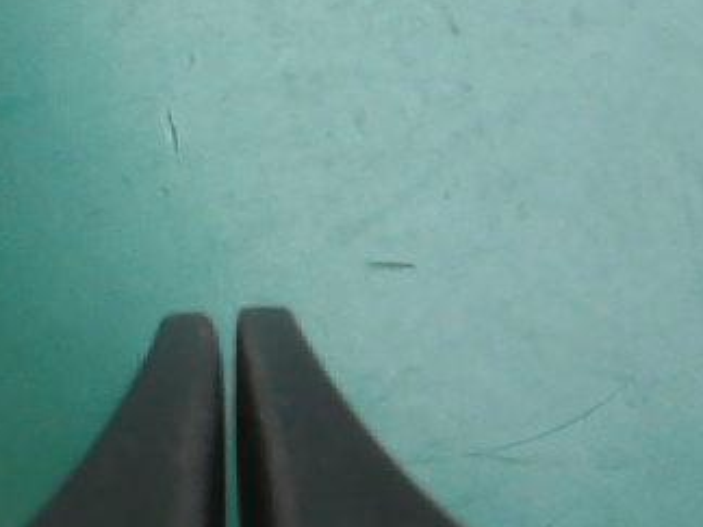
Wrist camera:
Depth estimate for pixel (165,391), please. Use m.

0.098 m

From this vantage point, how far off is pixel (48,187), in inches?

8.3 in

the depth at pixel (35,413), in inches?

8.1 in

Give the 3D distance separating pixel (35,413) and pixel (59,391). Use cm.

0.6 cm

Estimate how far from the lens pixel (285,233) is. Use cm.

21.7 cm

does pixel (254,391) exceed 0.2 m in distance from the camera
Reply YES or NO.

NO

